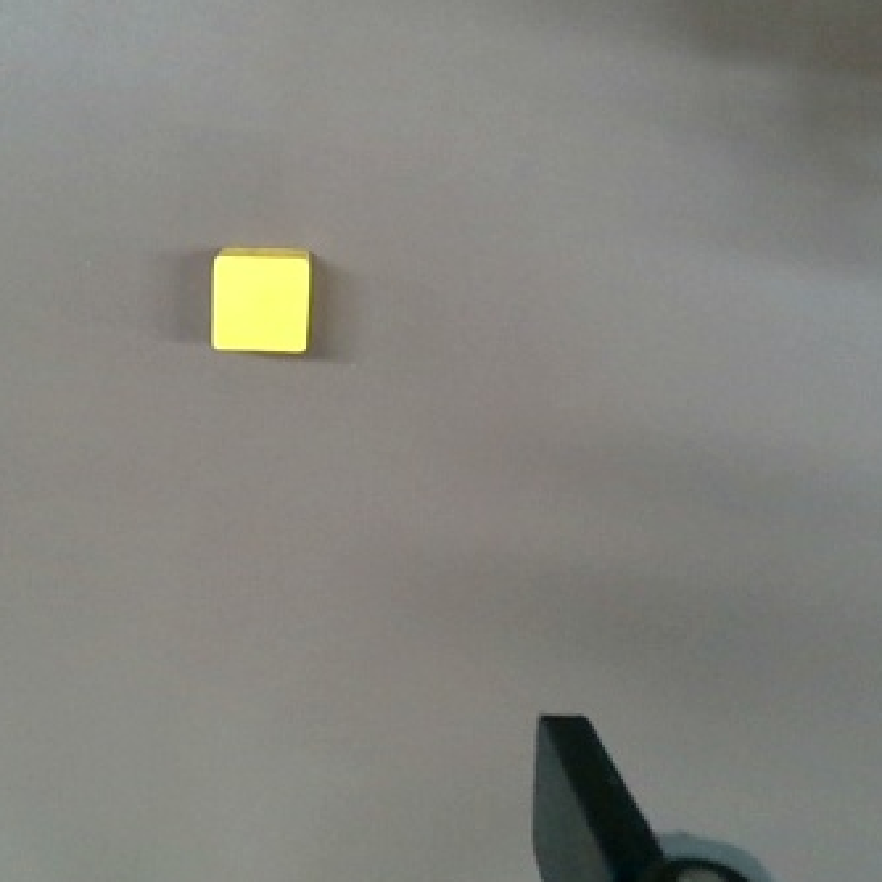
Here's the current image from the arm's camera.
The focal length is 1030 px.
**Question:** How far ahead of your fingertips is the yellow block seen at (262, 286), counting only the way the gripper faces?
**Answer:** Roughly 37.3 centimetres ahead of the tips.

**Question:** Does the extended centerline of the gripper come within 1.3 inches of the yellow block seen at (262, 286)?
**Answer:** no

